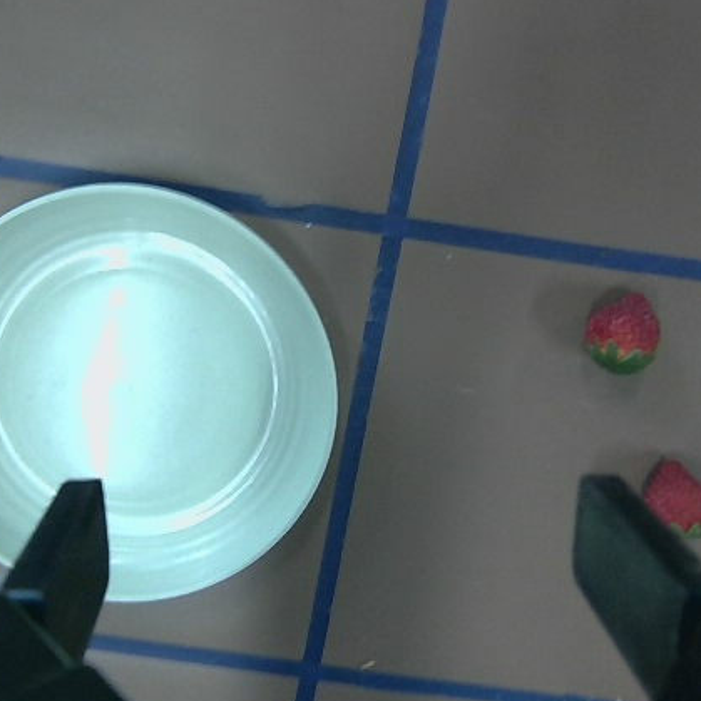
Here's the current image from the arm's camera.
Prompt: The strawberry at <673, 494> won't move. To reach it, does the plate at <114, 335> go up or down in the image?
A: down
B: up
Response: A

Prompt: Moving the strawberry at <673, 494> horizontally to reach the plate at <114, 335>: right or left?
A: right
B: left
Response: B

